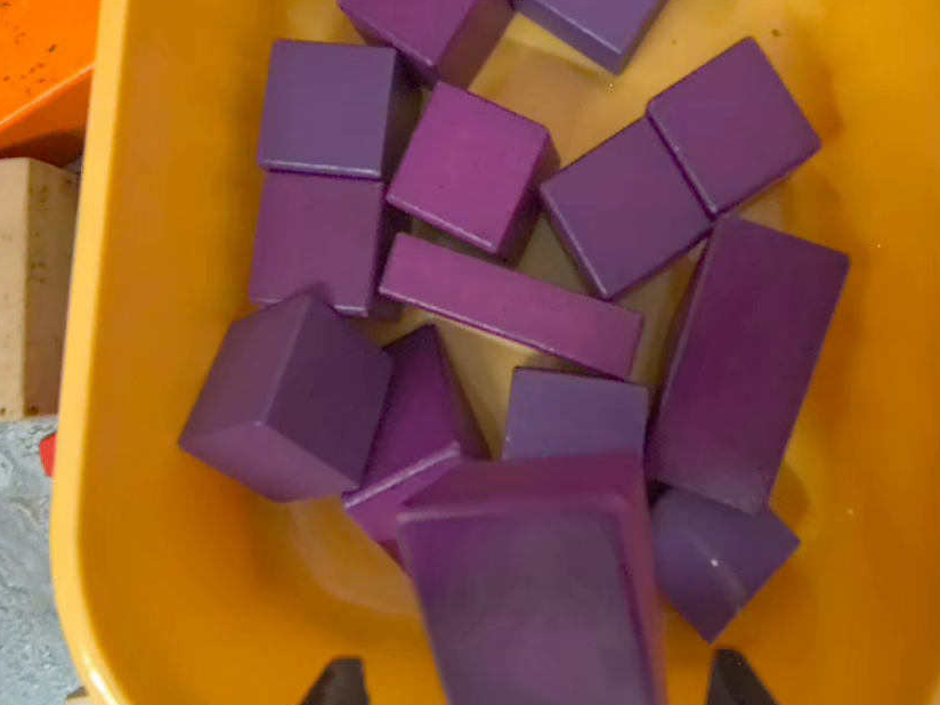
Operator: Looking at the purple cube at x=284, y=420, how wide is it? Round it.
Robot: 4 cm.
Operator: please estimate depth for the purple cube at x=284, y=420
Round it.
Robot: 16 cm.
